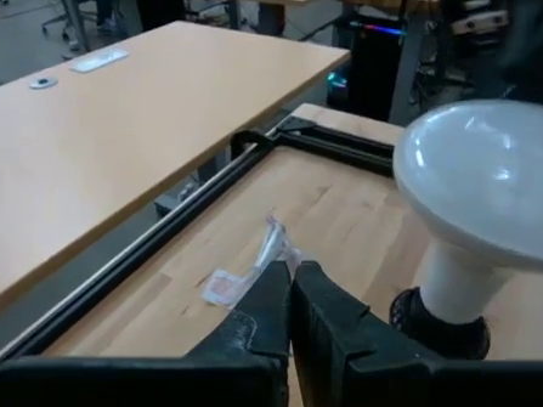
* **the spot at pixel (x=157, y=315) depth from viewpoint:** 47 cm
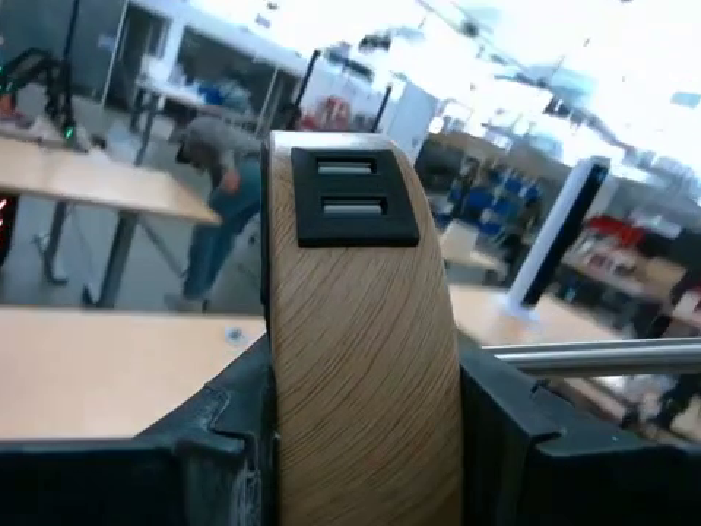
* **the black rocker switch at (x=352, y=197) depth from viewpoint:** 10 cm
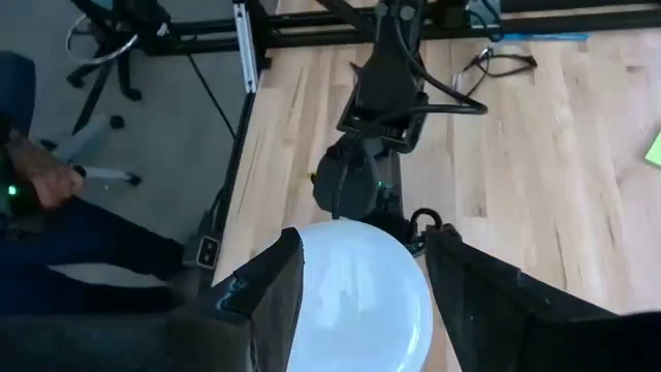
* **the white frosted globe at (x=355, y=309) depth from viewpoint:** 17 cm
